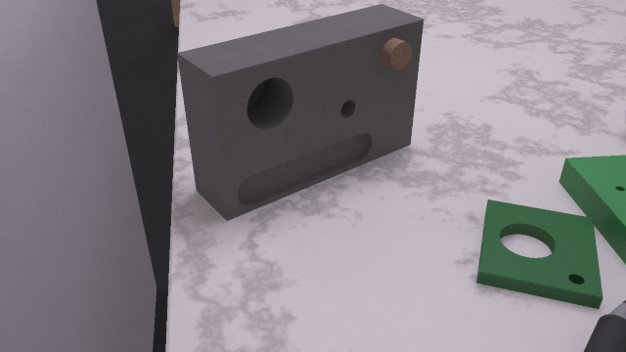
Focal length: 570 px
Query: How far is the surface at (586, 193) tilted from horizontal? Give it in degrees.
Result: 90
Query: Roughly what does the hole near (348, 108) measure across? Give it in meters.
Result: 0.014
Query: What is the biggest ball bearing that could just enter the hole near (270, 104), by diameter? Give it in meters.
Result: 0.037
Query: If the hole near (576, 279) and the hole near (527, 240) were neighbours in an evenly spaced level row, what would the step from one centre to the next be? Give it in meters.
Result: 0.040
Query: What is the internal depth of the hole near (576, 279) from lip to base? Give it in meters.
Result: 0.006
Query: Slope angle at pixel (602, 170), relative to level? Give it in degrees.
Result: 0
